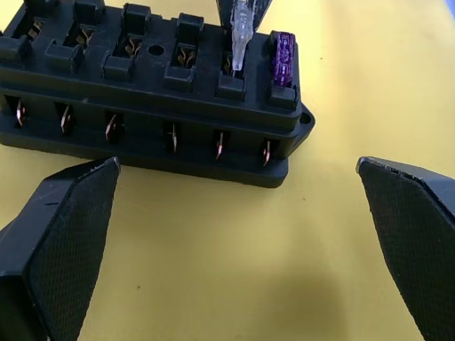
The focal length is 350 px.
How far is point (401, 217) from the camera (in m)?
0.079
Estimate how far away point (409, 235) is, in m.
0.076
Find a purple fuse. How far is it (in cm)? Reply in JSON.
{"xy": [286, 39], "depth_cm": 10.5}
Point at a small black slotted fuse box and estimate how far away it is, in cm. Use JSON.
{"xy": [92, 80], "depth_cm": 9.5}
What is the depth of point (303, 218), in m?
0.110
